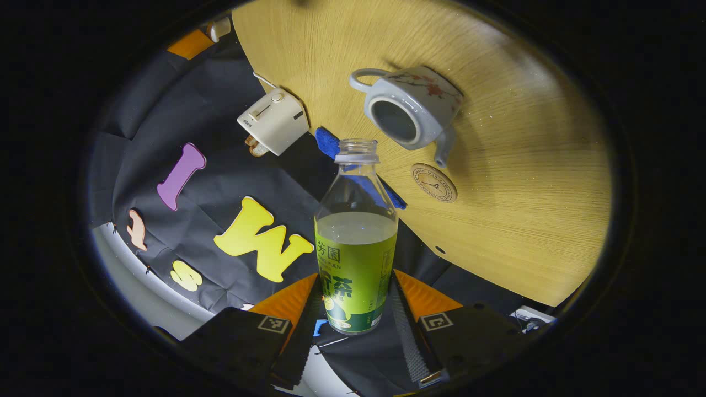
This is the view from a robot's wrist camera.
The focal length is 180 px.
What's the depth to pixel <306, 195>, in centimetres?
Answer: 57.6
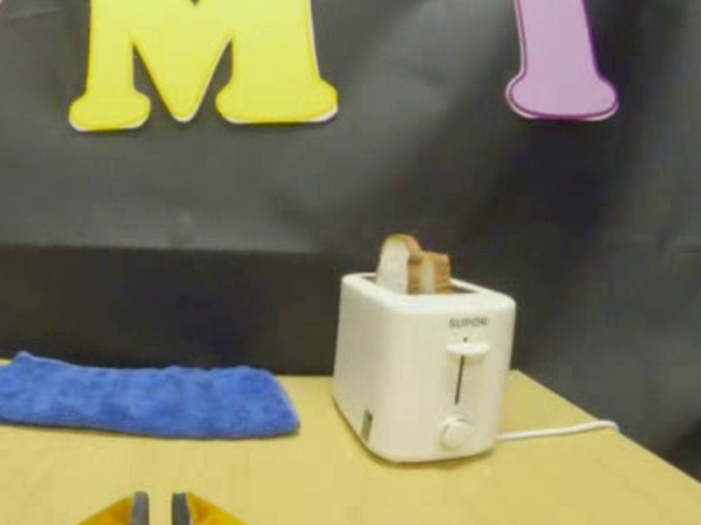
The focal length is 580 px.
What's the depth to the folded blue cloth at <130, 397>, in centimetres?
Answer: 54.2
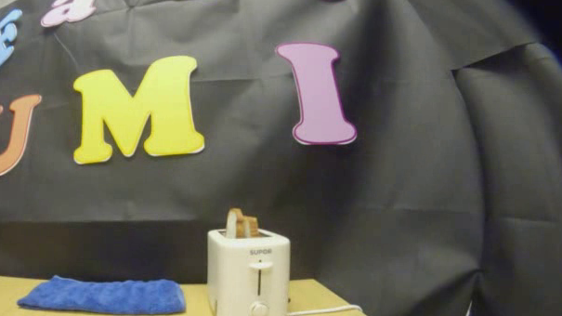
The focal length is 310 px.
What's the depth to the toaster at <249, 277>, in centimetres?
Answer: 43.0
